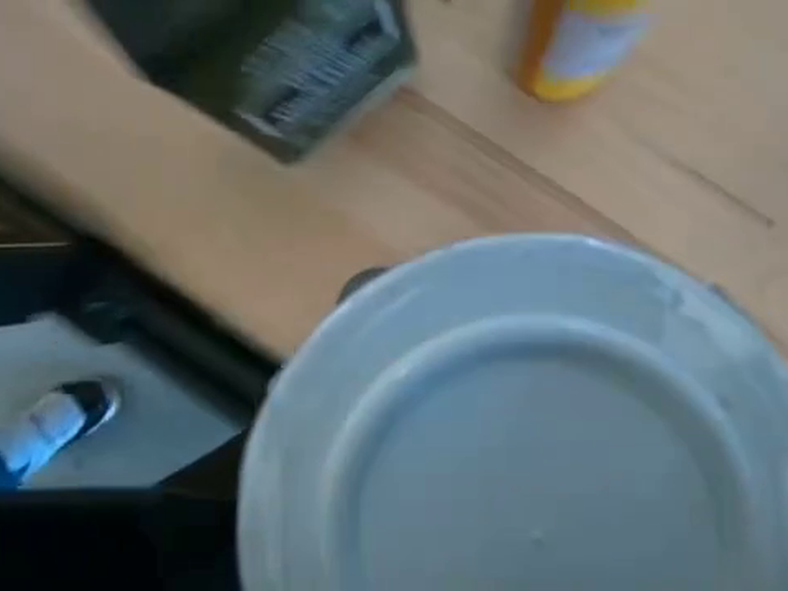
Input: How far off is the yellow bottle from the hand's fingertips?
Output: 89 millimeters.
